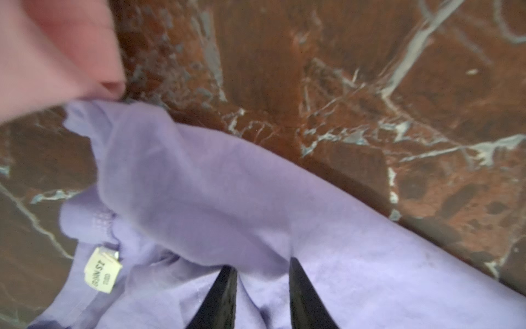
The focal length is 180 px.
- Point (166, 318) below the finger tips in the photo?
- yep
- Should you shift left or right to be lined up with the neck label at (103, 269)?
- left
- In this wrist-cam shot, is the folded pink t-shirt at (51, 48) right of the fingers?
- nope
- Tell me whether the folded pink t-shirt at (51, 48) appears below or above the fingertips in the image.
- above
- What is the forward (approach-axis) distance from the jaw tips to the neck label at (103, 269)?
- approx. 7mm
